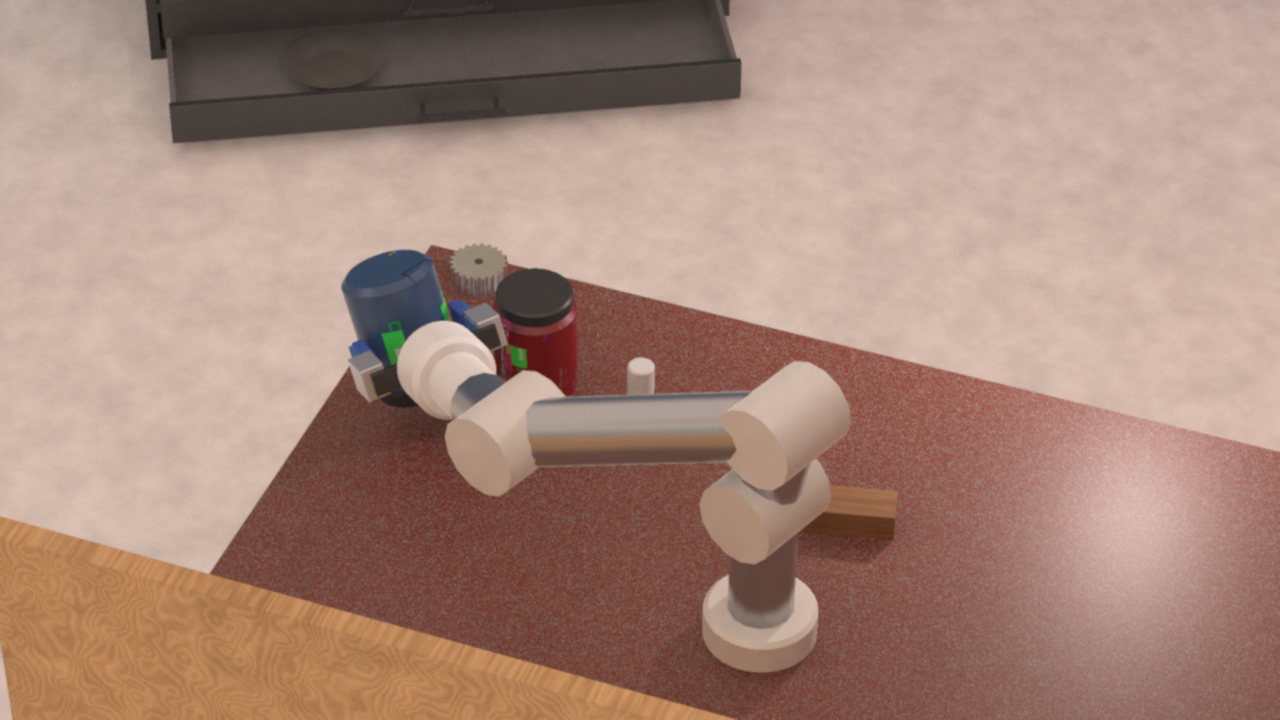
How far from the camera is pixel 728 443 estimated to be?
9.004 ft

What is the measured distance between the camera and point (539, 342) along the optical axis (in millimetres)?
3080

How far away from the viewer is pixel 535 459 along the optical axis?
9.211ft

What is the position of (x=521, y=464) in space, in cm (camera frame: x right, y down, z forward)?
(-9.6, 8.5, 279.7)

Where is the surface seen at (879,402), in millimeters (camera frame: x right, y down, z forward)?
(219, 39, 3151)

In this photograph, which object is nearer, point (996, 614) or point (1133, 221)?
point (996, 614)

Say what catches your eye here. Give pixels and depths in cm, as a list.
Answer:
- jar [538, 327]: 307.5 cm
- gear [478, 269]: 325.9 cm

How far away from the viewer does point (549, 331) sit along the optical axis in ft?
10.094

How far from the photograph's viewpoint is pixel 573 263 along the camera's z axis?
4727 millimetres

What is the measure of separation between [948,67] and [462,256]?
1.946 m

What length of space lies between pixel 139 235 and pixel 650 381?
1.843 meters

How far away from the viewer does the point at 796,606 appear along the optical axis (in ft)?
9.510

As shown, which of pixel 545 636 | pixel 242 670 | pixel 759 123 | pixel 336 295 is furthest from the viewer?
pixel 759 123

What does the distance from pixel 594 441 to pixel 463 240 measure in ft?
6.586

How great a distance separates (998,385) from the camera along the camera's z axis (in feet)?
10.404

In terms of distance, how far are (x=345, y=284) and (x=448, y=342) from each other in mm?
149

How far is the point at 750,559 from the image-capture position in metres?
2.806

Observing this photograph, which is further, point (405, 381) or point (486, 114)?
point (486, 114)
